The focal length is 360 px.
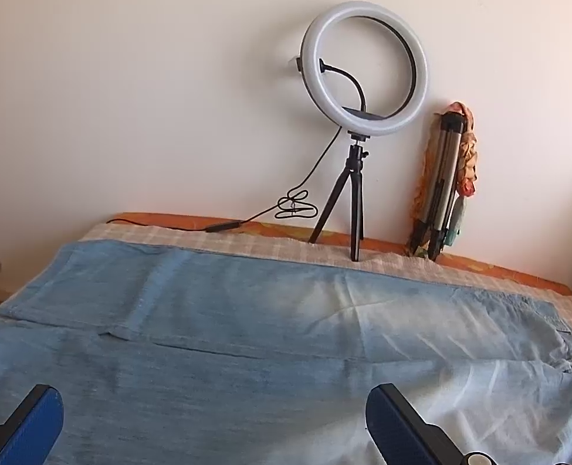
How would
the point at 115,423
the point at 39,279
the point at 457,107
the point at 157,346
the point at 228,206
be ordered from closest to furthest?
the point at 115,423 → the point at 157,346 → the point at 39,279 → the point at 457,107 → the point at 228,206

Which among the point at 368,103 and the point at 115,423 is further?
the point at 368,103

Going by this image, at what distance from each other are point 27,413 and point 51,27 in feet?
2.51

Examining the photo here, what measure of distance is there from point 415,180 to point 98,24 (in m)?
0.65

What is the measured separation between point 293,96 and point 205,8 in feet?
0.70

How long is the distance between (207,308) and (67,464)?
9.82 inches

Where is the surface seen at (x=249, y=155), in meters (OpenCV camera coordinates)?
(-0.062, -0.140, 0.638)

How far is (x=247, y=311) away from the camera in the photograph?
0.42m

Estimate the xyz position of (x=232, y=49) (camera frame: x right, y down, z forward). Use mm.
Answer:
(-76, -315, 555)

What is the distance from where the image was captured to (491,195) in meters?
0.63

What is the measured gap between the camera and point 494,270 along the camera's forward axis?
27.23 inches

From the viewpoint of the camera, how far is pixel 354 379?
327 millimetres

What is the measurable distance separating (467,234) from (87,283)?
2.231 ft

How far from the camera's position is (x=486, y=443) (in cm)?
28.3

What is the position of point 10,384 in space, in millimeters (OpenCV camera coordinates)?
(-262, 143, 248)

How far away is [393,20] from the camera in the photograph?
442 millimetres

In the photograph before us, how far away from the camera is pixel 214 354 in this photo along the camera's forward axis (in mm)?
334

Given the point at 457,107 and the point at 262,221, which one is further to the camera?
the point at 262,221

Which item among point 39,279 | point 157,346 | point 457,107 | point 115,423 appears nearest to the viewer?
point 115,423

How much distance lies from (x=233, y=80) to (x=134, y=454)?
56.7cm

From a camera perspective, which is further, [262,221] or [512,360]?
[262,221]

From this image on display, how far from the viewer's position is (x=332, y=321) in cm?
42.5

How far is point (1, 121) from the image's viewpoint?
603 millimetres
